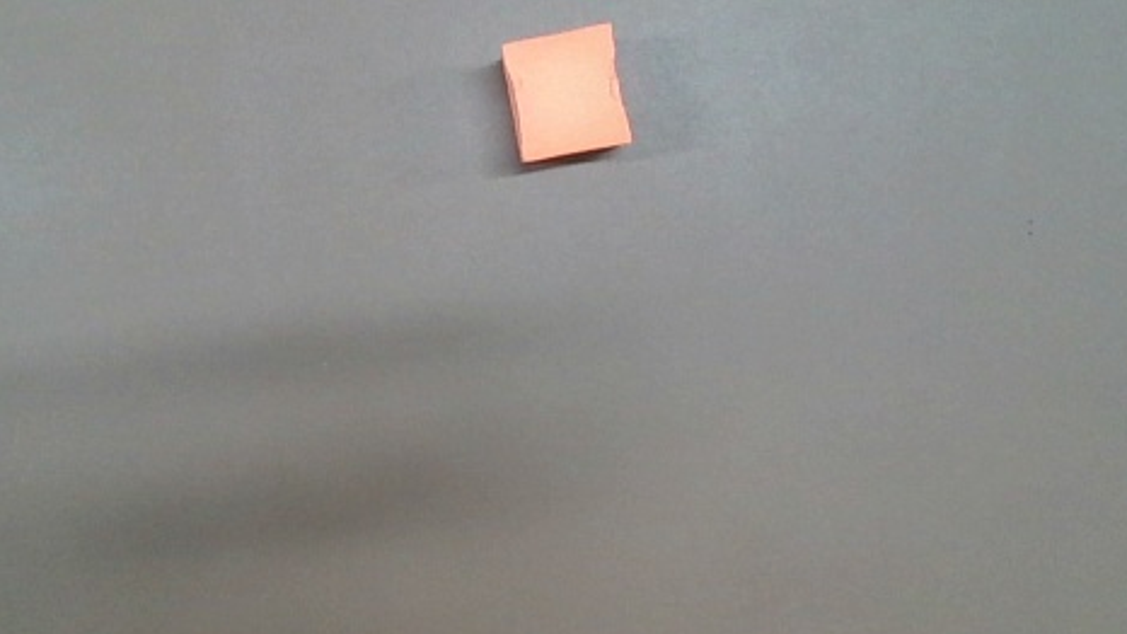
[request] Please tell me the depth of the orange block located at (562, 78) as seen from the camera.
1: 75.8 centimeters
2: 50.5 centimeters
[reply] 2
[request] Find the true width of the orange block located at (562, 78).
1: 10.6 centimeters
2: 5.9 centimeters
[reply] 2
